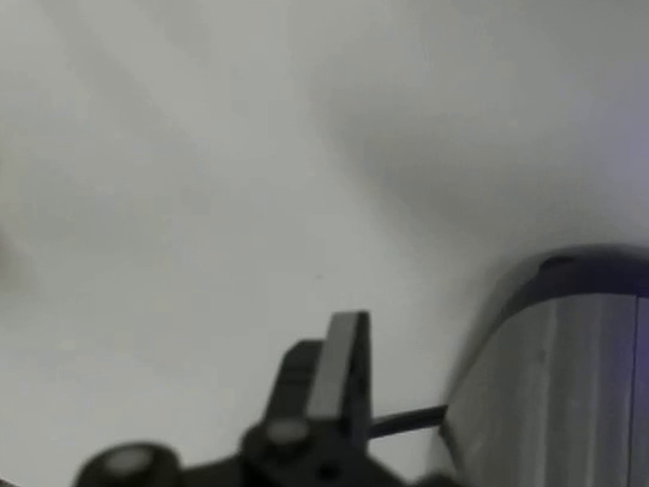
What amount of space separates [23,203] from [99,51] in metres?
0.09

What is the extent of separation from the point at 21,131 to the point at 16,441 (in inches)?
9.49

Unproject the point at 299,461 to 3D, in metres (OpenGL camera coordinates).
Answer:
(-0.003, -0.027, -0.112)

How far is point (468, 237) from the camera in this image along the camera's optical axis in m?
0.27

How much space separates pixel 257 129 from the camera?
255mm

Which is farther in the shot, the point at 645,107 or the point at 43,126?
the point at 43,126

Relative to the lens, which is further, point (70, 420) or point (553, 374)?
point (70, 420)

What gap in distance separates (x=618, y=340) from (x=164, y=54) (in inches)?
5.64

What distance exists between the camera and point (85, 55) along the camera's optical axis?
25.2cm

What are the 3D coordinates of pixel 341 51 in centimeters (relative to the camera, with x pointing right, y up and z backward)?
(0.5, 4.9, -22.6)

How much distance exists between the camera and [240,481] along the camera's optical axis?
0.378 feet

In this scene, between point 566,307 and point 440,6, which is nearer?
point 440,6

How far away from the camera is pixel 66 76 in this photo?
260 mm

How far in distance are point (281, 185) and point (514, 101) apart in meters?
0.08

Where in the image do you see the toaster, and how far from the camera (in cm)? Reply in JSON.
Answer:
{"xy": [555, 413], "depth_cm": 22.2}

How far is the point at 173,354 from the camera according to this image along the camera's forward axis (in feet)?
1.20

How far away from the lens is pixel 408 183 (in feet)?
0.84

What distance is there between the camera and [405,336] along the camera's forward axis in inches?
12.43
